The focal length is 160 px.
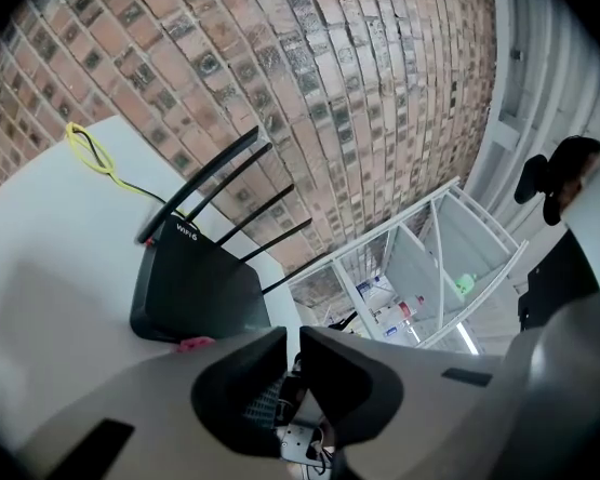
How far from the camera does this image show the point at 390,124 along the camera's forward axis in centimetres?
46.5

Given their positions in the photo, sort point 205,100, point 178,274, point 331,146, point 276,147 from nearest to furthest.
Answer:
point 178,274
point 205,100
point 276,147
point 331,146

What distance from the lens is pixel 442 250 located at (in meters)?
1.11

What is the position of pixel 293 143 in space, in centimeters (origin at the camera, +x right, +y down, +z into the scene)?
(-1.7, -27.0, 41.8)

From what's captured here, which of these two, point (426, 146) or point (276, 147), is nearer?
point (276, 147)

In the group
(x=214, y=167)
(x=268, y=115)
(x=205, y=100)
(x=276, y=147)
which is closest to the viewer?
(x=214, y=167)

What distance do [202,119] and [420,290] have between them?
1.37m

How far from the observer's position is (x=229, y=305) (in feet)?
0.78

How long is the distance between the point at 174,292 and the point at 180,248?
70 millimetres

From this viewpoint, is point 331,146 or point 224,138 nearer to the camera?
point 224,138

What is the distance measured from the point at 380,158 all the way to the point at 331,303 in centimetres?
166.9

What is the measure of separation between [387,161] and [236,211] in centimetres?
61.3

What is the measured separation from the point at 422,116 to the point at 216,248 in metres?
0.83

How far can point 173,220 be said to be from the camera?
0.21 metres

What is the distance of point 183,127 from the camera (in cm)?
28.0

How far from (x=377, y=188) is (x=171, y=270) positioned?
775 millimetres

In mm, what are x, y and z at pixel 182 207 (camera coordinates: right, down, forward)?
(-260, -74, 310)

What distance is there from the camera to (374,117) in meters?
0.43

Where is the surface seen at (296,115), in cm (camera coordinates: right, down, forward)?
(-0.6, -32.3, 36.3)

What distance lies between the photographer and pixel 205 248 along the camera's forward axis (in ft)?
0.84

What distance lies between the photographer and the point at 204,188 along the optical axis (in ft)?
1.35

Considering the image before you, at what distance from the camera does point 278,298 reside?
0.56 m

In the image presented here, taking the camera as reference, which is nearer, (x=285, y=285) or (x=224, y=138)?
(x=224, y=138)
